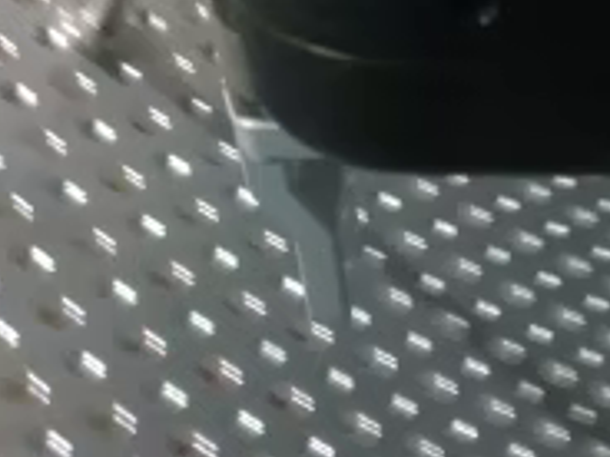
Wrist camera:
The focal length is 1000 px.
> What is the depth value of point <290, 352>? (in centimeters)
Roughly 26.4 cm.
> What is the depth value of point <81, 1>? (in centimeters)
Roughly 28.1 cm.
> What is the depth value of point <200, 147>? (in centimeters)
Roughly 27.8 cm.
> What is the depth value of point <91, 200>? (in centimeters)
Roughly 25.8 cm.
> What is the depth value of point <107, 48>? (in centimeters)
Roughly 27.8 cm.
> What is the depth value of point <578, 286>? (in centimeters)
Roughly 31.6 cm.
